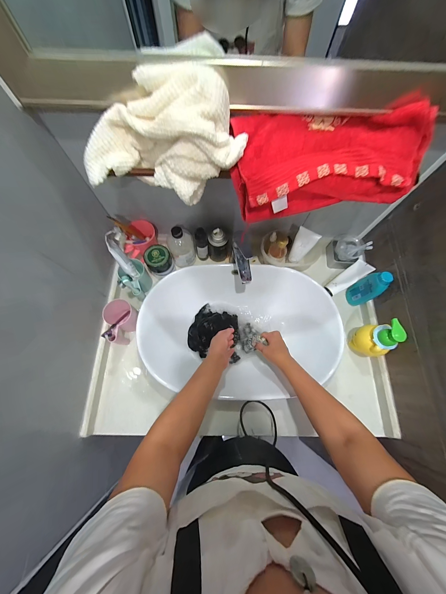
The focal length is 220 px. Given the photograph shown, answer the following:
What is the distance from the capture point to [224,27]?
688 mm

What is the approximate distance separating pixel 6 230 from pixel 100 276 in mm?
270

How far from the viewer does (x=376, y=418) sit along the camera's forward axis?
59.6 centimetres

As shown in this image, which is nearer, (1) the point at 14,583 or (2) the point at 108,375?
(1) the point at 14,583

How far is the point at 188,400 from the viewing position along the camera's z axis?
404 mm

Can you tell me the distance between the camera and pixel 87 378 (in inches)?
22.27

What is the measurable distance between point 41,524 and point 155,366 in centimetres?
34.8

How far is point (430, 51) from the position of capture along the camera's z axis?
523mm

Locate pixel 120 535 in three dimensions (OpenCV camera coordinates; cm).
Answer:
(-9.3, 21.7, 19.6)

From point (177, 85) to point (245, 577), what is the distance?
551 mm

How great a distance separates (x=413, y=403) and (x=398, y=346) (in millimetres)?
132

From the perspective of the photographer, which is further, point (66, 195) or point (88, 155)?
point (66, 195)

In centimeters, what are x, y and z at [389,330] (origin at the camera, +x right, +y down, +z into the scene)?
(40.6, 8.1, 52.6)

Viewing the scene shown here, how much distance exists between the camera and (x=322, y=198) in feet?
1.345

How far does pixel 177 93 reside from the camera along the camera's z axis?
1.029 ft

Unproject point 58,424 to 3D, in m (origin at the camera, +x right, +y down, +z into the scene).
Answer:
(-0.368, 0.286, 0.483)

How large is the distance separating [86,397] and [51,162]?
540 mm

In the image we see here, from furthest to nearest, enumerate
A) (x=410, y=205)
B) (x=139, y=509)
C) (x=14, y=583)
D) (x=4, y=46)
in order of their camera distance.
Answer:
1. (x=410, y=205)
2. (x=14, y=583)
3. (x=4, y=46)
4. (x=139, y=509)

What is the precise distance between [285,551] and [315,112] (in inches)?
23.05

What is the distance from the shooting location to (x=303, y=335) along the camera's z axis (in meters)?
0.682

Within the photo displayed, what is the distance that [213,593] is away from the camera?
166 mm

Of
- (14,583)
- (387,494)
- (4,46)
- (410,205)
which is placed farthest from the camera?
(410,205)

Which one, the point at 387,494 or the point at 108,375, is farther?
the point at 108,375
